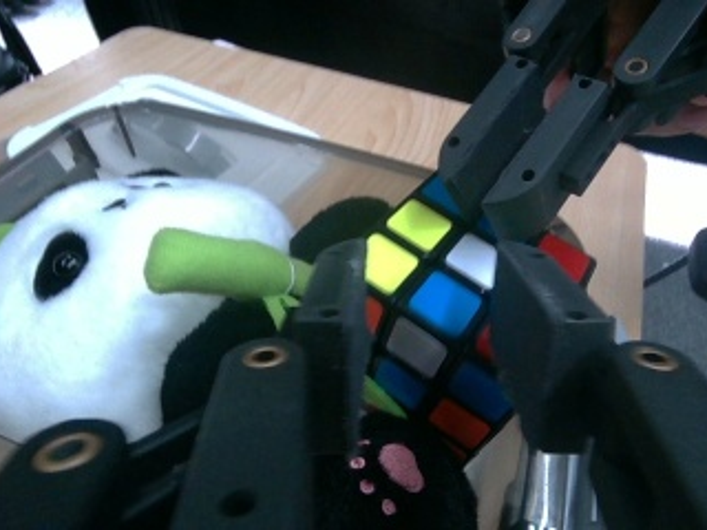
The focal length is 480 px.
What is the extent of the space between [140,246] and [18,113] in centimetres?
39.8

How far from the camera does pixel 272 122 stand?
0.454 m

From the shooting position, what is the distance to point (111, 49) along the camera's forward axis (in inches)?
21.94

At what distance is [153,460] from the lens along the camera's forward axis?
0.066 m

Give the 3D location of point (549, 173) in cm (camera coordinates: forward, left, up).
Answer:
(10.3, -4.3, 2.0)

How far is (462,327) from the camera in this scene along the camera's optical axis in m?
0.147

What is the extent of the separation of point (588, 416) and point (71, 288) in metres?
0.167

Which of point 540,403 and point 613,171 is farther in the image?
point 613,171

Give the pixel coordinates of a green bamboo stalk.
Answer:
[215,266]

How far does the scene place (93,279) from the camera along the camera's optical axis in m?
0.172

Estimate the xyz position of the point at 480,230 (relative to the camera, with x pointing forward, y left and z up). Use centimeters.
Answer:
(16.0, -4.3, 1.2)

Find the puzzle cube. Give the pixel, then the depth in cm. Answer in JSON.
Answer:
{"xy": [434, 323], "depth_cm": 14.9}

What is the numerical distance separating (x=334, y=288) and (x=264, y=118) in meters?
0.402

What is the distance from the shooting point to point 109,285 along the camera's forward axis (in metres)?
0.170

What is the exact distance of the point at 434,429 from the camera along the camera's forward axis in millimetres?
161

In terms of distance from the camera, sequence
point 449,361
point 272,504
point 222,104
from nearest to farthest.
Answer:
1. point 272,504
2. point 449,361
3. point 222,104

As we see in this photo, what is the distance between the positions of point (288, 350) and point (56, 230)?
0.501 feet

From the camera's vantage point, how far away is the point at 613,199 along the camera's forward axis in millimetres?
392

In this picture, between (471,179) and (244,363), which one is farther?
(471,179)
